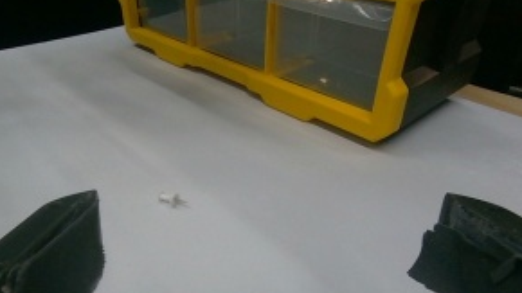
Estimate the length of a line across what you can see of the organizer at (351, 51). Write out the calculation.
Physical size ≈ 33.3 cm
Opposite edges: (162, 58), (477, 58)
Size in pixels = 477 - 162 = 315 px
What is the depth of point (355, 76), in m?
0.307
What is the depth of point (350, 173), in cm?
28.7
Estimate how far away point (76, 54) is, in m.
0.520
